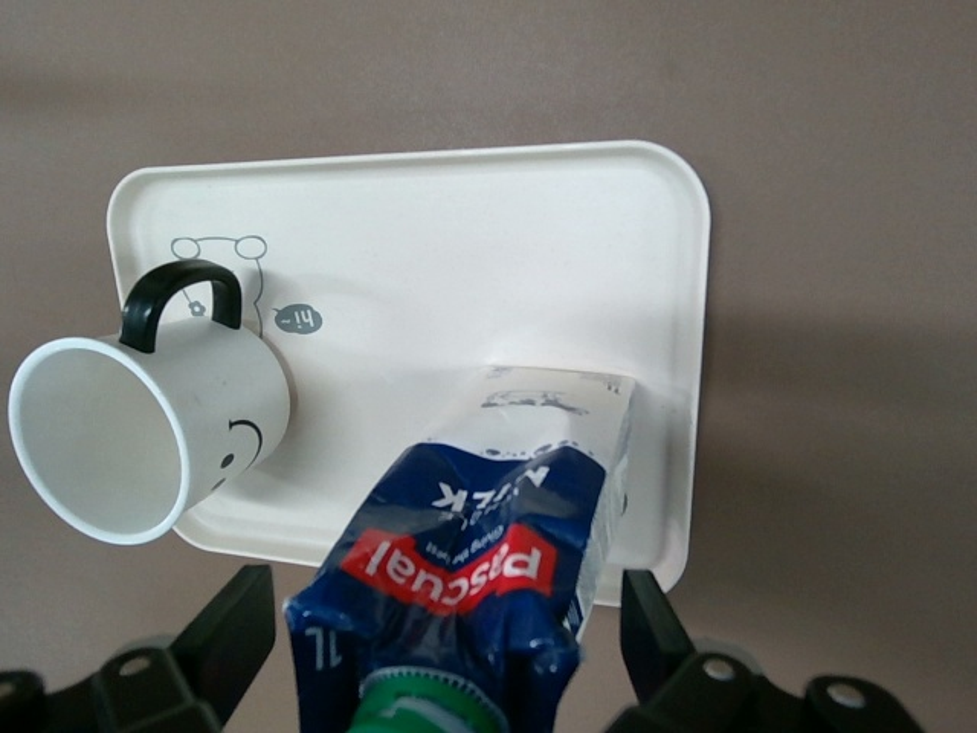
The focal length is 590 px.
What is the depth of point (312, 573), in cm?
35.2
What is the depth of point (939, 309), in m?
0.24
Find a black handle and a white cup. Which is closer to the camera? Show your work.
Black handle: pixel (161, 283), depth ≈ 25.2 cm
White cup: pixel (130, 426), depth ≈ 30.4 cm
Comparison: 25.2 < 30.4
Closer: black handle
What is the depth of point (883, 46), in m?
0.22
